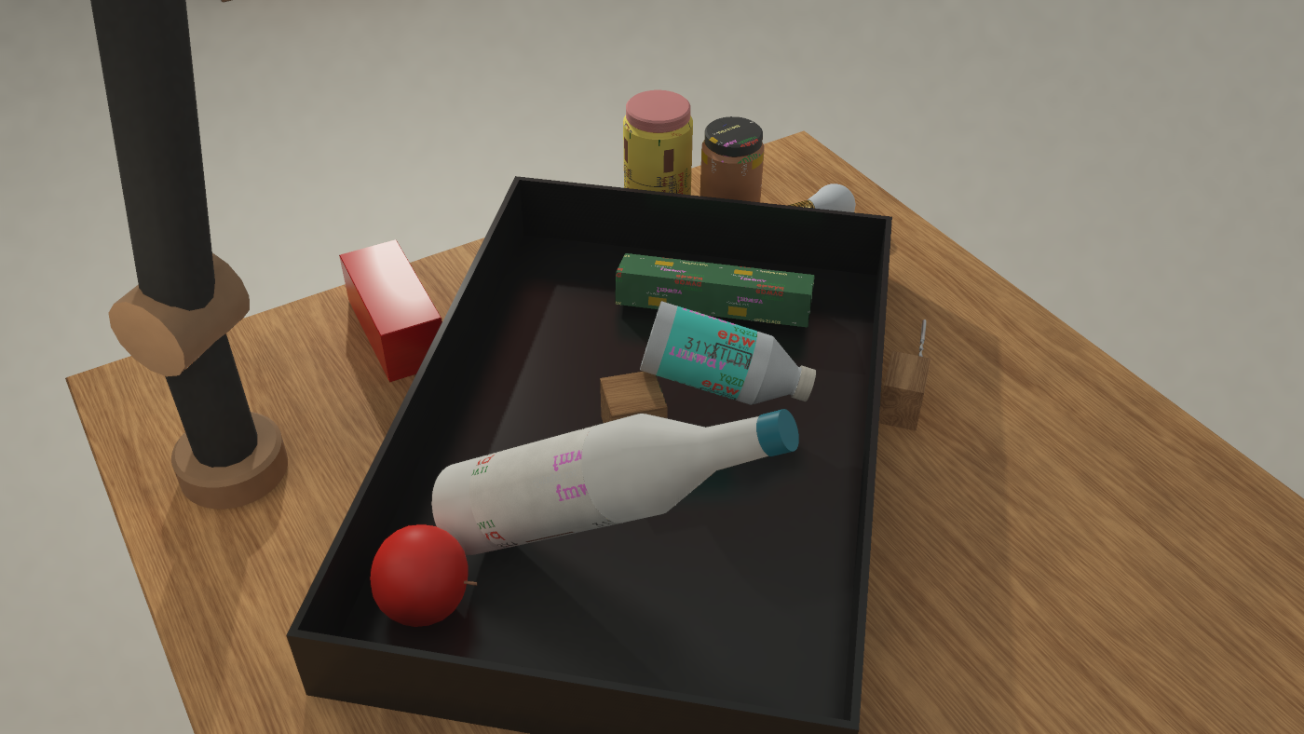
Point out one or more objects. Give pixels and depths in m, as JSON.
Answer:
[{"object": "box", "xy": [390, 306], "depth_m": 1.134}, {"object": "bottle", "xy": [722, 358], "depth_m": 1.032}]

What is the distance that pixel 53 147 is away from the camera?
2629mm

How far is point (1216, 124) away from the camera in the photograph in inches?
107.12

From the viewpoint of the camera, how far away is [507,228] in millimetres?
1248

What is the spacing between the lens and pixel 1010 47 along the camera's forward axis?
2996 millimetres

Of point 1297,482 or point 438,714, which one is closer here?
point 438,714

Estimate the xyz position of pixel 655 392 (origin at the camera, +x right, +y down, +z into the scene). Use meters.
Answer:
(0.003, 0.023, 1.056)

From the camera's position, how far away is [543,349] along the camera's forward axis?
1.174 meters

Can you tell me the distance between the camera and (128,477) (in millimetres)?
1049

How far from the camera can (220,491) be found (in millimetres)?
1003

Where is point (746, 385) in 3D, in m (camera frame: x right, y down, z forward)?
(0.082, 0.016, 1.037)

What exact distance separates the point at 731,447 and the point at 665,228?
1.621ft

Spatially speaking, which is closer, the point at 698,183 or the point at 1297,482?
the point at 698,183

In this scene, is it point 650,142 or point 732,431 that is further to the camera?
point 650,142

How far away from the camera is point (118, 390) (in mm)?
1133

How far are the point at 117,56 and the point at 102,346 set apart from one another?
1549 millimetres

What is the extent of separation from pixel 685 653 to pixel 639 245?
0.525m

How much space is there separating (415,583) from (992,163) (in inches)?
80.13
